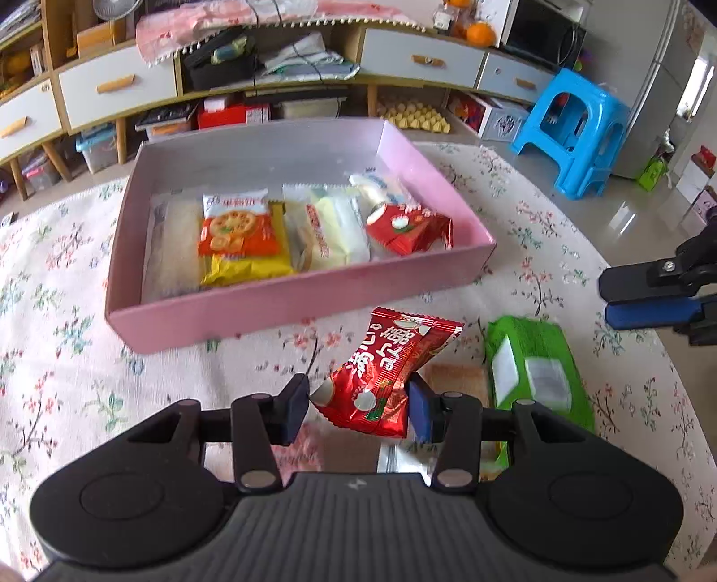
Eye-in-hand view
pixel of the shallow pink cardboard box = [278, 305]
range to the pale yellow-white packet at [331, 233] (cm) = 23.0
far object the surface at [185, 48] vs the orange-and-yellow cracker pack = surface at [185, 48]
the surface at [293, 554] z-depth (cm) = 4.1
